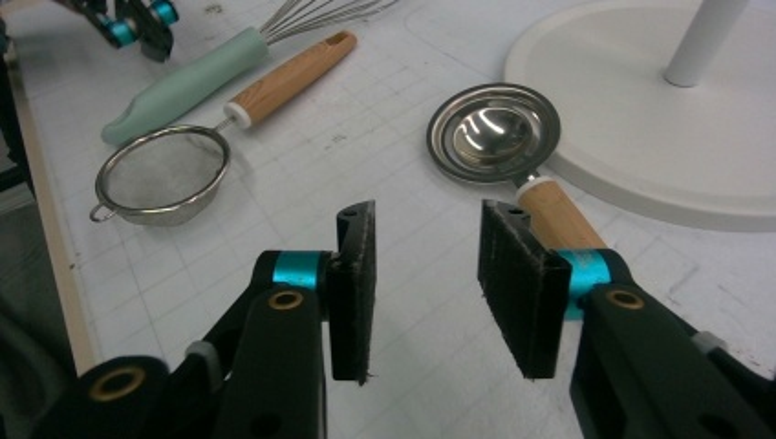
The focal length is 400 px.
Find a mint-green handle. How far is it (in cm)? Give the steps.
Location: (172, 96)
Edge pixels: (104, 141), (261, 37)
Size in the image = sqrt((261 - 104)^2 + (141 - 37)^2) = 188 px
Physical size ≈ 13.0 cm
Depth = focal length * physical size / size in the image = 400 * 13.0 / 188 = 27.7 cm
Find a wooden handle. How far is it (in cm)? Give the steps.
Location: (269, 92)
Edge pixels: (283, 65), (301, 88)
Size in the image = sqrt((301 - 283)^2 + (88 - 65)^2) = 29 px
Physical size ≈ 1.8 cm
Depth = focal length * physical size / size in the image = 400 * 1.8 / 29 = 24.8 cm
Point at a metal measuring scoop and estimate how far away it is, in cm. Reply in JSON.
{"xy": [495, 127], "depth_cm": 22.6}
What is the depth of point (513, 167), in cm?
20.7
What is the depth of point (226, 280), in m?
0.197
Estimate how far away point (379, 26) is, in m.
0.329
